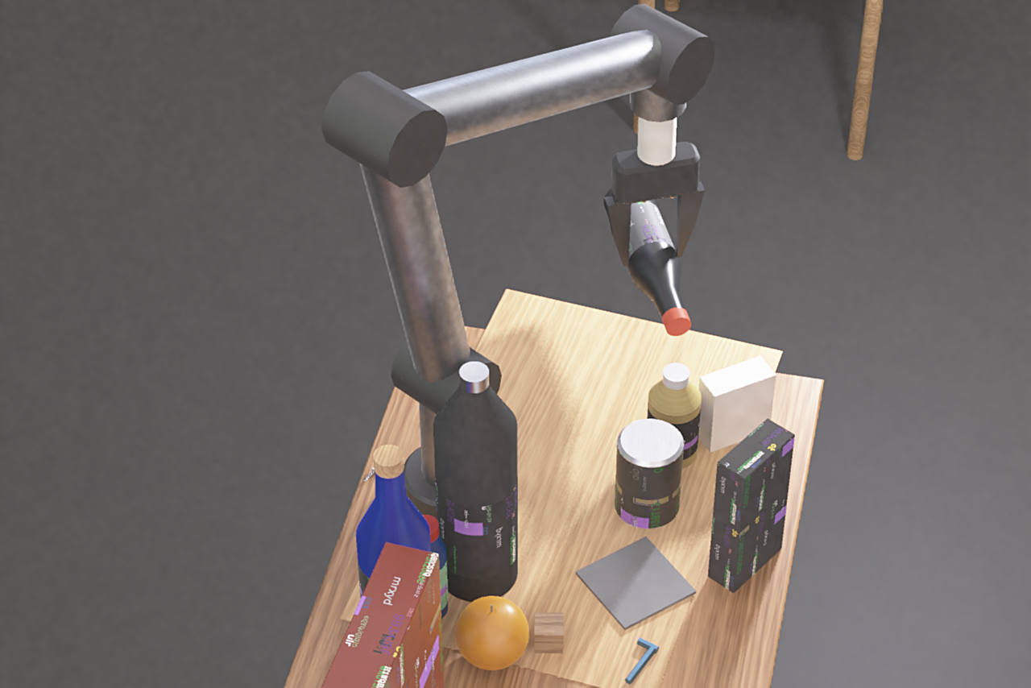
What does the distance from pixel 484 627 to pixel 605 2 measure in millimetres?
2200

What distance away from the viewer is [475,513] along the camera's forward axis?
2.430 metres

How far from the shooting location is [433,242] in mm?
2319

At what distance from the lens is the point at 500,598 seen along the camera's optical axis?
2448 mm

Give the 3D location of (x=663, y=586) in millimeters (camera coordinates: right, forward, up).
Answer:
(163, 2540, -267)

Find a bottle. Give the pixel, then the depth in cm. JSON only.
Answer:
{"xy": [477, 487], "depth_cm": 240.3}

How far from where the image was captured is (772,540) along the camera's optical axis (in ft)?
8.383

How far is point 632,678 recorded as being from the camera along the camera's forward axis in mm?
2446

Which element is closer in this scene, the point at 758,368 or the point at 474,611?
the point at 474,611

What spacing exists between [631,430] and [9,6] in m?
2.248

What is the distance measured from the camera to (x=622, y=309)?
3.769 metres

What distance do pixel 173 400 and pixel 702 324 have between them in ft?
2.815

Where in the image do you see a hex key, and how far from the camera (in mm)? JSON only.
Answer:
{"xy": [643, 659], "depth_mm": 2463}

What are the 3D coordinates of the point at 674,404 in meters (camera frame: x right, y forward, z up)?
(0.180, 2.609, -0.069)

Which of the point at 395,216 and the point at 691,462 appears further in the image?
the point at 691,462

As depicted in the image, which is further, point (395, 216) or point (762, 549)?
point (762, 549)

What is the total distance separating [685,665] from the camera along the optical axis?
8.101ft

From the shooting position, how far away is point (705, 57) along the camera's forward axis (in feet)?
8.274

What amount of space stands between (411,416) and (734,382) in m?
0.389
